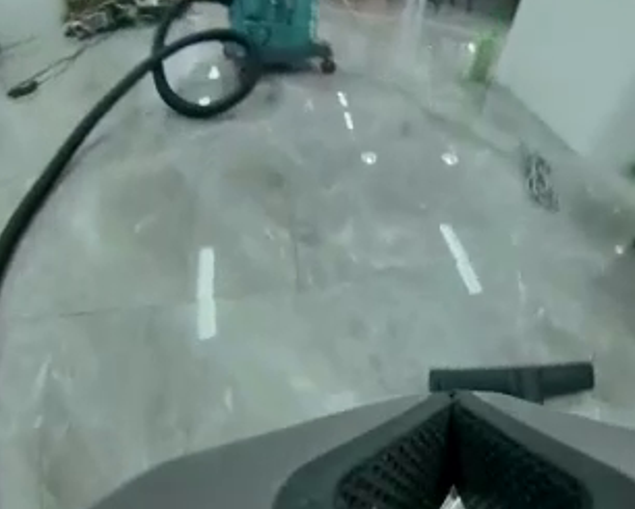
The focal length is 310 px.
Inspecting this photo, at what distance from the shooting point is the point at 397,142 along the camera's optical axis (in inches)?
30.87

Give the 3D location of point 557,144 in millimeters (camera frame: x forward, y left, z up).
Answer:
(829, -800, 398)

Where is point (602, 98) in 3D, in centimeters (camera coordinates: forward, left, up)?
(64.4, -85.7, 51.9)

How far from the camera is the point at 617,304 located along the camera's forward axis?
441 millimetres

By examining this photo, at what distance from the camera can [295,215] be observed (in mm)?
624

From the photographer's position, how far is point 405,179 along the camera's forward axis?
686 millimetres

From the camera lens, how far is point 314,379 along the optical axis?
43.5 centimetres

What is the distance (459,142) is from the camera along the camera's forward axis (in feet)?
2.605

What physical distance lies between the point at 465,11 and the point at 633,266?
11.325 ft

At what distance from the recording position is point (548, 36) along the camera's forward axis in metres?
0.815

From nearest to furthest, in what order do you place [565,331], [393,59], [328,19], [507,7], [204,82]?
[565,331] < [204,82] < [393,59] < [328,19] < [507,7]

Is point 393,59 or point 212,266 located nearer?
point 212,266

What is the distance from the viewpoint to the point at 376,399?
1.341 feet

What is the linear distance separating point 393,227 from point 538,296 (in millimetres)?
313

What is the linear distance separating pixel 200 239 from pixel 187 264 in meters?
0.054

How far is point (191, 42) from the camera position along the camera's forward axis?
855 millimetres

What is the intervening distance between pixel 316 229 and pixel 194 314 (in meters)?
0.250

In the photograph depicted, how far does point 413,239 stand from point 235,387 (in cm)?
38.4

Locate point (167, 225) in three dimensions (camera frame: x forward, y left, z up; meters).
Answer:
(0.620, 0.285, 0.051)

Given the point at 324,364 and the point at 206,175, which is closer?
the point at 324,364

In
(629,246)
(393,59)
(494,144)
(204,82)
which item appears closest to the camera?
(629,246)

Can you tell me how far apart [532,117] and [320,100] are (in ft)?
2.638

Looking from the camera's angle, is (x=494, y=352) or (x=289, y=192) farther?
(x=289, y=192)
